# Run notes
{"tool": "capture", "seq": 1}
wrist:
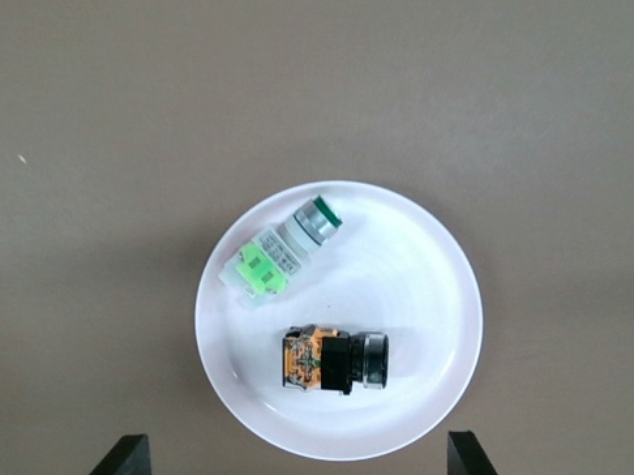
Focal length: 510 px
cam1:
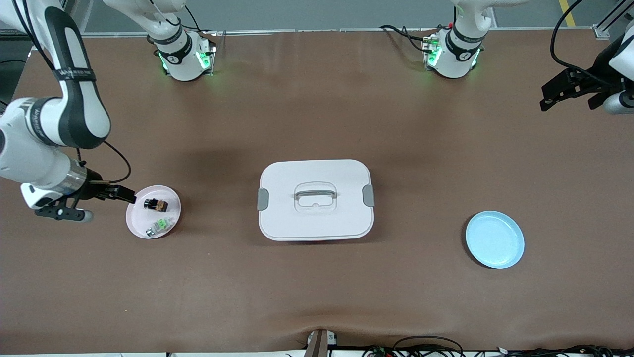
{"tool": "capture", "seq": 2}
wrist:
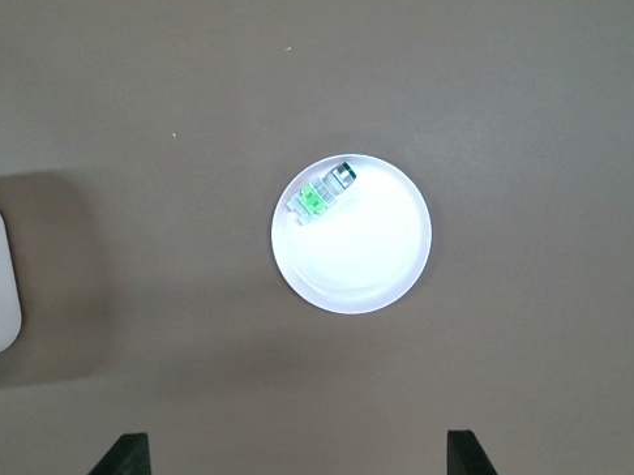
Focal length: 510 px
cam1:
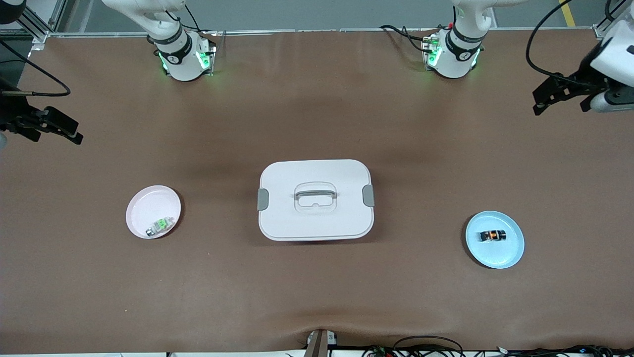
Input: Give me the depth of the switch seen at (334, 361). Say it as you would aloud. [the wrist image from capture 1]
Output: thirty-one centimetres
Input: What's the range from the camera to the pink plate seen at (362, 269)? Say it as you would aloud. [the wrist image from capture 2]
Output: sixty centimetres
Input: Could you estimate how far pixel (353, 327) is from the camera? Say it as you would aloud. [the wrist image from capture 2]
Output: sixty-one centimetres
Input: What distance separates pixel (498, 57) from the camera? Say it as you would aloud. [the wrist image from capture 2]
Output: fifty-eight centimetres
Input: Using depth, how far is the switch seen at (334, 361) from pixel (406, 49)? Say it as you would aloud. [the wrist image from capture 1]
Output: twenty centimetres
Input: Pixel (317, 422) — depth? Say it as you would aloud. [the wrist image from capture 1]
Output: thirty-five centimetres
